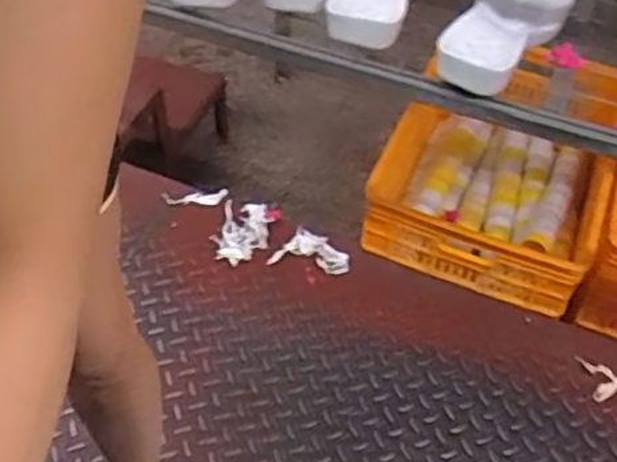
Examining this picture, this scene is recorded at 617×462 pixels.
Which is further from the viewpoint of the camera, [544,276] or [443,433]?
[544,276]

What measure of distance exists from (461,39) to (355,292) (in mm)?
422

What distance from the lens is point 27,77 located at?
0.23 m

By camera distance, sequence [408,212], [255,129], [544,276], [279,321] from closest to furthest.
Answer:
[279,321] < [544,276] < [408,212] < [255,129]

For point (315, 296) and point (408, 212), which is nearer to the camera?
point (315, 296)

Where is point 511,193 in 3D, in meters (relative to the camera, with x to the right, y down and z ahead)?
(0.438, -0.081, 1.664)

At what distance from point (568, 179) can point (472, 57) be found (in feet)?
2.27

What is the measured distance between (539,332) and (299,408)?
390 millimetres

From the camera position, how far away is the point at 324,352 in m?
1.19

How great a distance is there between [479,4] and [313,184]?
2.984ft

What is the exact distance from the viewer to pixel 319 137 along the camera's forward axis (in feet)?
6.59

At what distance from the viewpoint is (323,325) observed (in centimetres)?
121.5

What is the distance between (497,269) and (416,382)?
0.41 m

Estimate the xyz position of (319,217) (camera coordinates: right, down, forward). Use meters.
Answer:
(0.026, -0.032, 1.878)

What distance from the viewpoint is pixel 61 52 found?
0.23 meters

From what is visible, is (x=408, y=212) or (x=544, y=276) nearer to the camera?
(x=544, y=276)

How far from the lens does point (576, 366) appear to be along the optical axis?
3.821 feet

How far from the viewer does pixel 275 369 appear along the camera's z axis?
3.824ft

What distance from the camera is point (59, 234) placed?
258 millimetres

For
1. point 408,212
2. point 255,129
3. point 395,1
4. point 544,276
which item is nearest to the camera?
point 395,1

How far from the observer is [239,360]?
46.44 inches

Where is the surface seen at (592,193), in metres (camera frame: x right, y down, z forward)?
(0.572, -0.075, 1.547)

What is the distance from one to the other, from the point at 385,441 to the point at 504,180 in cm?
79.6
